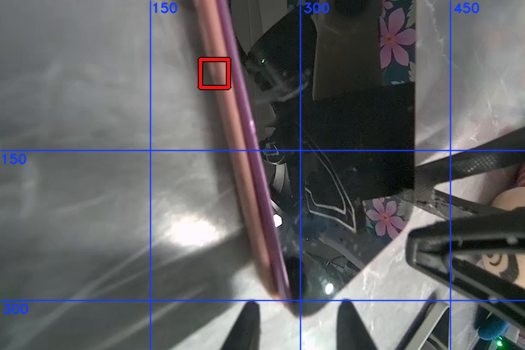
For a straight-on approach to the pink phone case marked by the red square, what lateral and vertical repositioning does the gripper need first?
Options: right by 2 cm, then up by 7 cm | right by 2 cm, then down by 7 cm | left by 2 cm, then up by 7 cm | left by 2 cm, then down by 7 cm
left by 2 cm, then up by 7 cm
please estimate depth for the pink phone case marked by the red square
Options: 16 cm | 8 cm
8 cm
